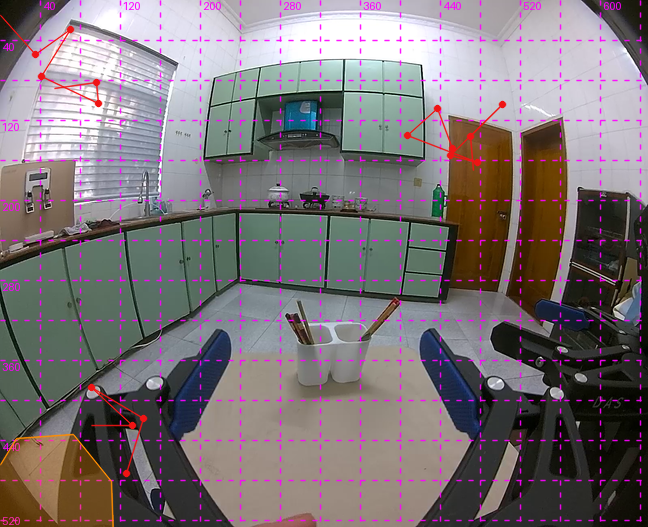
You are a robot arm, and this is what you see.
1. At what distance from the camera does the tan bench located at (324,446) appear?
The camera is 347 millimetres from the tan bench located at (324,446).
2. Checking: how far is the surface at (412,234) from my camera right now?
It's roughly 2150 millimetres from the lens.
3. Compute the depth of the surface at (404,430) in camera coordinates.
The depth is 377 millimetres.
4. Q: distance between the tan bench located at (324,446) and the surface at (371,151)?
Roughly 2276 millimetres.
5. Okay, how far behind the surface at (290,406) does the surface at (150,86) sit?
About 906 millimetres further away.
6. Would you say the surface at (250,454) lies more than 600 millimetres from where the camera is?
no
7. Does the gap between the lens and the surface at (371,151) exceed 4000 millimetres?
no
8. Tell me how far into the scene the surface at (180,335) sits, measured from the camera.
The surface at (180,335) sits about 1471 millimetres away.
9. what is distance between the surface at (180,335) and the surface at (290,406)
I'd say 1414 millimetres.
